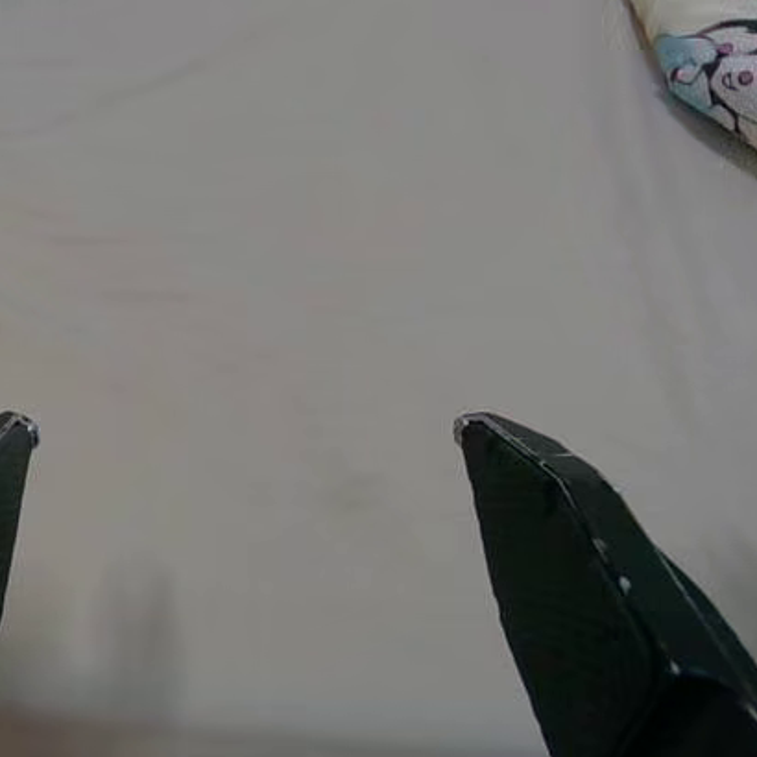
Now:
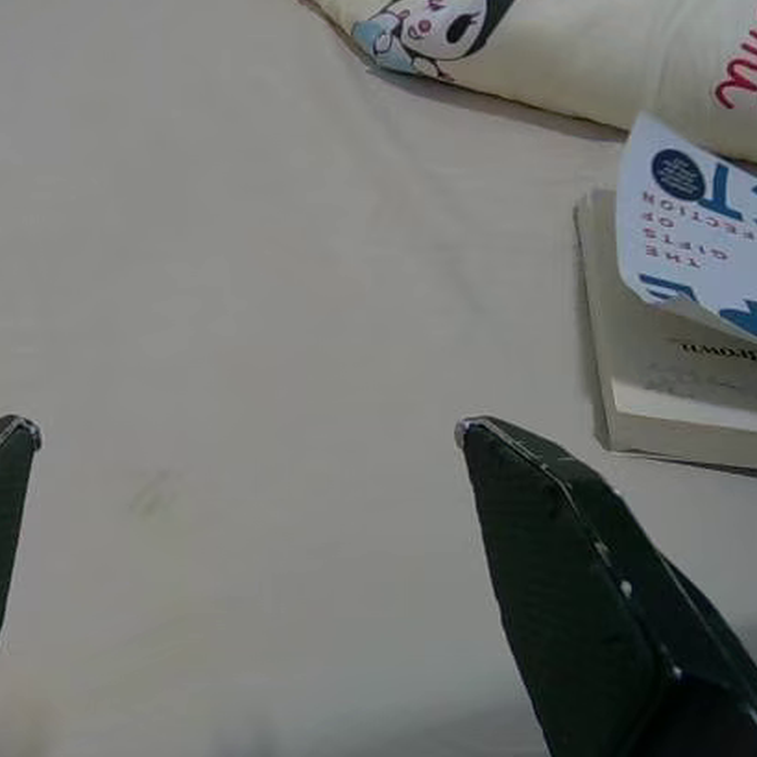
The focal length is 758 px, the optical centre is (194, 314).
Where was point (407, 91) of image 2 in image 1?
[691, 133]
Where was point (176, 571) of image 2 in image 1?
[368, 579]
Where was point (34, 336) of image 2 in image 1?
[280, 312]
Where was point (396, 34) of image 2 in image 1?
[707, 70]
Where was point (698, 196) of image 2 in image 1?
out of view
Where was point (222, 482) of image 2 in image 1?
[420, 513]
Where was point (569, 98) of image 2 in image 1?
out of view
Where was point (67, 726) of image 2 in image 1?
[263, 674]
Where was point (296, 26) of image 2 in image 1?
[593, 6]
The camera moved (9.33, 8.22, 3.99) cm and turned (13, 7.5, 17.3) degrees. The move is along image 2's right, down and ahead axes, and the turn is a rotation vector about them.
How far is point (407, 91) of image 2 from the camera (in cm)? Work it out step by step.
Match in image 1: (691, 133)
Lens distortion: small
With the camera's turn undone = (691, 133) rotated by (-13, -7.5, -17.3) degrees = (501, 203)
Disparity in y = 203 − 91 = 112 px
Pixels from centre = 203 − 314 = -111 px
Depth = (focal length × move down − pixels from centre × move ahead) ÷ disparity = (758 × 8.22 − (-111) × 3.99) ÷ 112 = (6230.76 − (-442.89)) ÷ 112 = 6673.65 ÷ 112 = 59.6 cm
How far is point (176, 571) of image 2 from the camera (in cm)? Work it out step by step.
Match in image 1: (368, 579)
Lens distortion: small
With the camera's turn undone = (368, 579) rotated by (-13, -7.5, -17.3) degrees = (382, 721)
Disparity in x = 382 − 176 = 206 px
Pixels from centre = 382 − 194 = 188 px
Depth = (focal length × move right − pixels from centre × move ahead) ÷ disparity = (758 × 9.33 − 188 × 3.99) ÷ 206 = (7072.14 − 750.12) ÷ 206 = 6322.02 ÷ 206 = 30.7 cm
